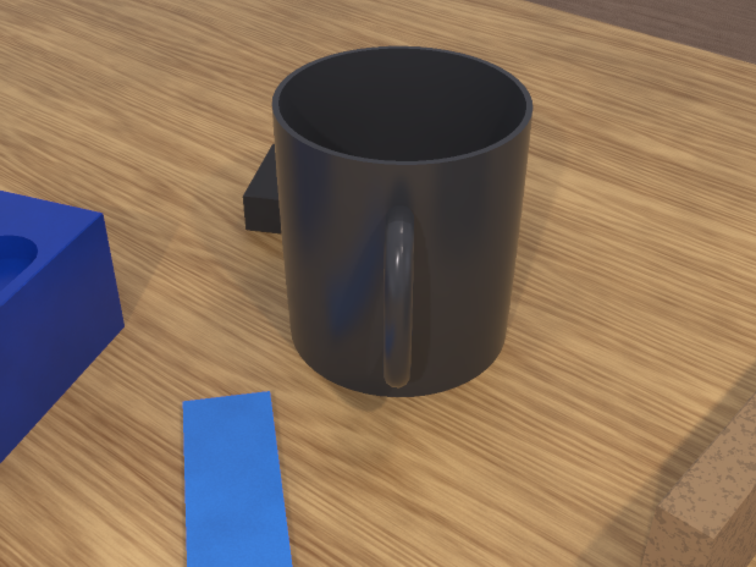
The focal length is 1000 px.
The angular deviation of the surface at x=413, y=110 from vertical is 0 deg.
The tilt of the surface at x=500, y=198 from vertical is 0 deg.
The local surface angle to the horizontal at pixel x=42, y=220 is 0 deg.
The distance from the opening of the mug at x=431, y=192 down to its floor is 10.3 cm.
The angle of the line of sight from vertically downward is 53 deg.
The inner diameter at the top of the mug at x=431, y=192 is 9.1 cm.
